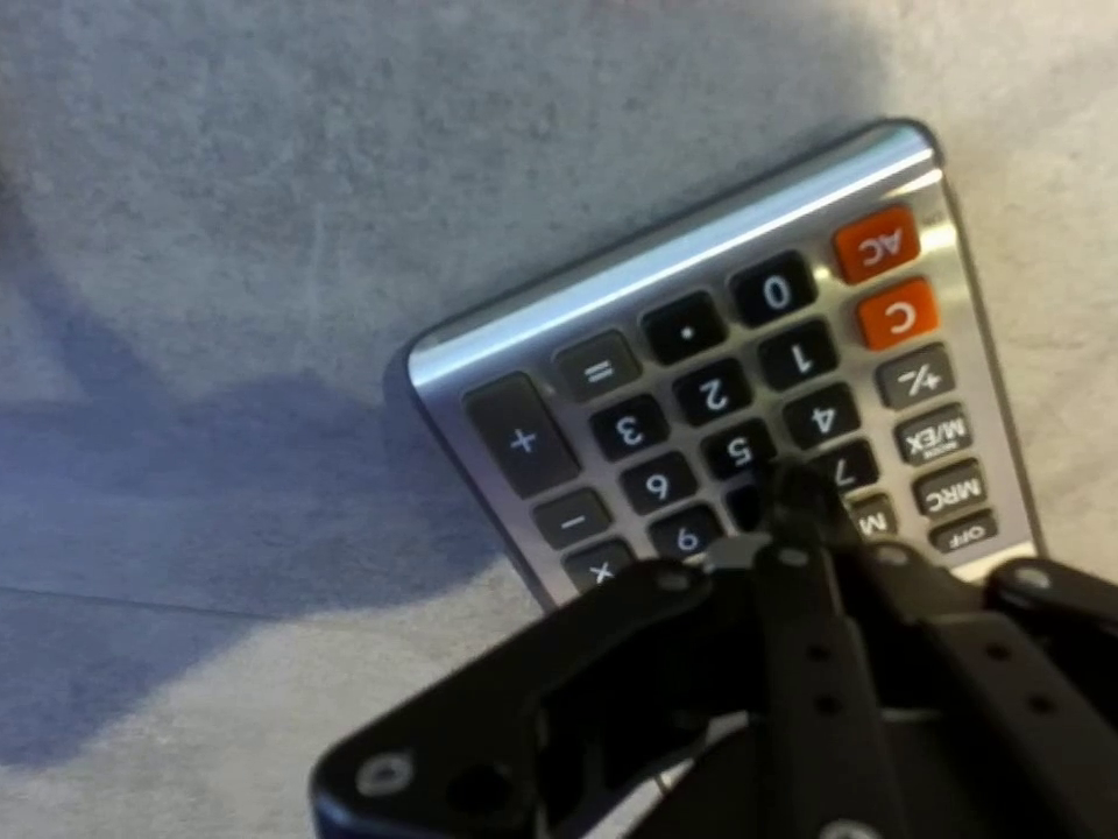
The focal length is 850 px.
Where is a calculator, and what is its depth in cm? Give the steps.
Location: (744, 346)
Edge pixels: (466, 480), (988, 333)
Span in the image = √((988 − 466)² + (480 − 333)²) = 542 px
True span ≈ 10.2 cm
Distance = focal length × true span ÷ span in the image = 850 × 10.2 ÷ 542 = 16.0 cm
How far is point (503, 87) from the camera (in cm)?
14.0
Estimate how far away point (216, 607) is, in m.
0.194
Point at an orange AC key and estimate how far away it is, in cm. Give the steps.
Location: (878, 245)
Edge pixels: (838, 261), (914, 226)
Span in the image = √((914 − 838)² + (261 − 226)²) = 84 px
True span ≈ 1.4 cm
Distance = focal length × true span ÷ span in the image = 850 × 1.4 ÷ 84 = 14.2 cm
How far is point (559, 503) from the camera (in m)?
0.167
